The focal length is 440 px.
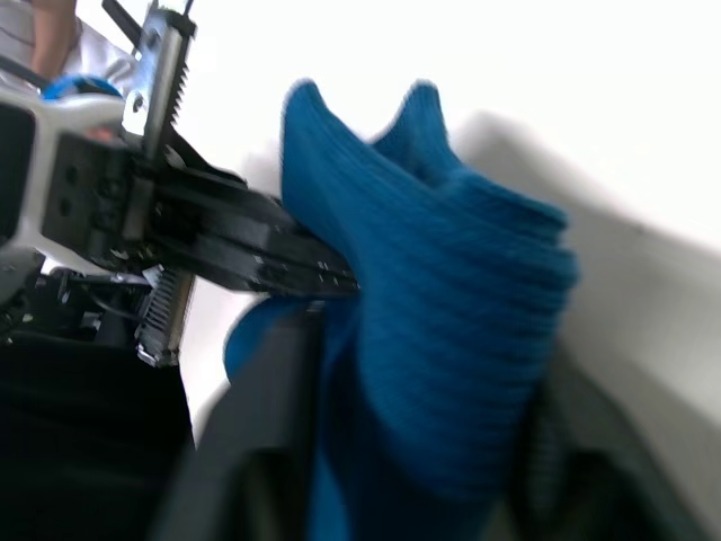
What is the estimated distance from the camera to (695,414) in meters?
0.072

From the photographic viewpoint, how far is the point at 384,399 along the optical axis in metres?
0.066

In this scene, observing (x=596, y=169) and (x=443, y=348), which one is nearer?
(x=443, y=348)

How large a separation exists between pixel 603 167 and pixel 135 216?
13.3 centimetres

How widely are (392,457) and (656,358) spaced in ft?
0.169

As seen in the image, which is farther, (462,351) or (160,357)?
(160,357)

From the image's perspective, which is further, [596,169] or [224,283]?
[224,283]

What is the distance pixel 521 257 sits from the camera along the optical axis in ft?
0.193

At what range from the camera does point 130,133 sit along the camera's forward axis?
137 millimetres

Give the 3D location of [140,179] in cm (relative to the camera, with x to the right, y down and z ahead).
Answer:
(-6.9, -2.8, 13.8)

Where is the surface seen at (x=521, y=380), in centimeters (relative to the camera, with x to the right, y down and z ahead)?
(2.3, 1.6, 6.2)

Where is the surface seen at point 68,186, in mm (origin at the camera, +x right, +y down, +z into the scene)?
(-92, -26, 139)

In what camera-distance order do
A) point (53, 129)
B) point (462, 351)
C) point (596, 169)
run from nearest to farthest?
1. point (462, 351)
2. point (596, 169)
3. point (53, 129)

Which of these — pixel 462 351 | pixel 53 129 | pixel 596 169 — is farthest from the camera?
pixel 53 129

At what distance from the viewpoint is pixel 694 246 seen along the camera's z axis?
7.8 cm

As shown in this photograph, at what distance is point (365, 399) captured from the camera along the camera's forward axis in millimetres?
68

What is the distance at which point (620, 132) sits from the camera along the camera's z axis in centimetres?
9.3

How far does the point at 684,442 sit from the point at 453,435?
0.043m

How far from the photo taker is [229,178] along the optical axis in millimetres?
159

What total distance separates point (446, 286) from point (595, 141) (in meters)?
0.062

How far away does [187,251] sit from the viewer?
146 millimetres

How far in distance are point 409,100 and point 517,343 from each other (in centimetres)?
5.8

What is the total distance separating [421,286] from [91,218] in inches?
4.84
